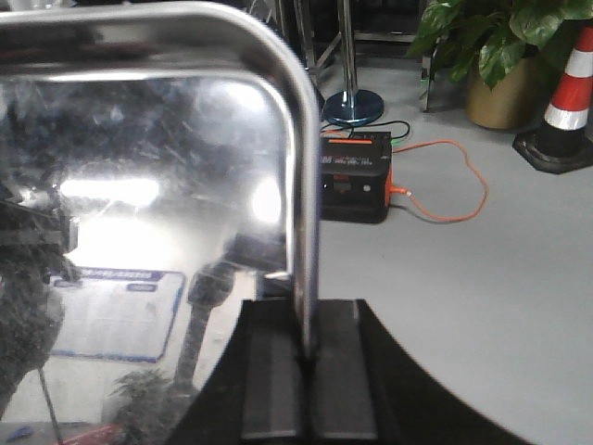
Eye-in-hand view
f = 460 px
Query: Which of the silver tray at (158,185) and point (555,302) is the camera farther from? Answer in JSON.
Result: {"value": "point (555,302)"}
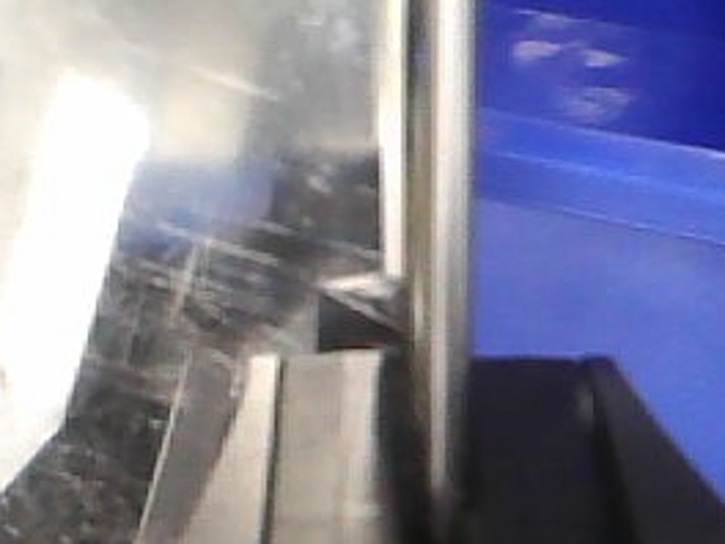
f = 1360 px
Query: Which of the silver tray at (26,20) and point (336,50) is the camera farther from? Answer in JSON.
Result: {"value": "silver tray at (26,20)"}
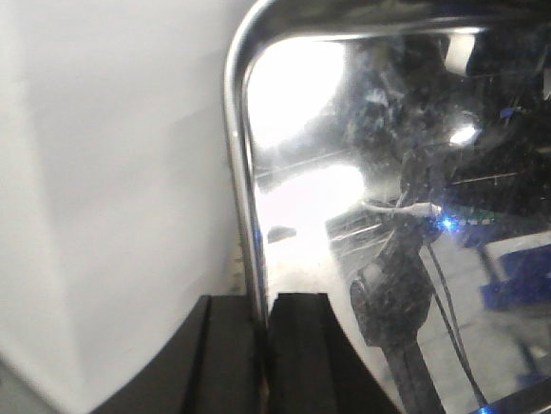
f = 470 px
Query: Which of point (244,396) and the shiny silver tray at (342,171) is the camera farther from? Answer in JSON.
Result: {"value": "shiny silver tray at (342,171)"}
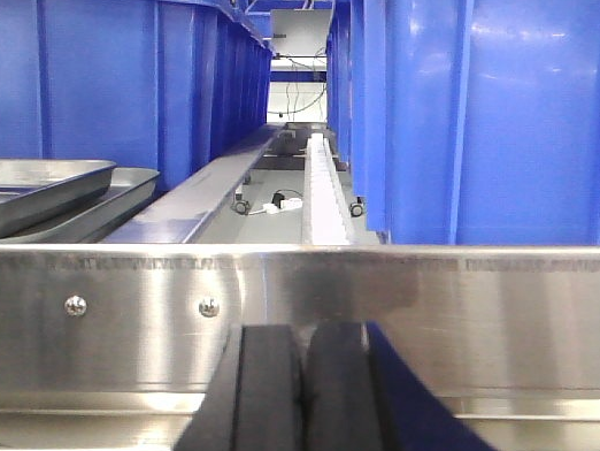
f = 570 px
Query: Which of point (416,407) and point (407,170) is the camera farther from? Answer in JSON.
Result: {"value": "point (407,170)"}
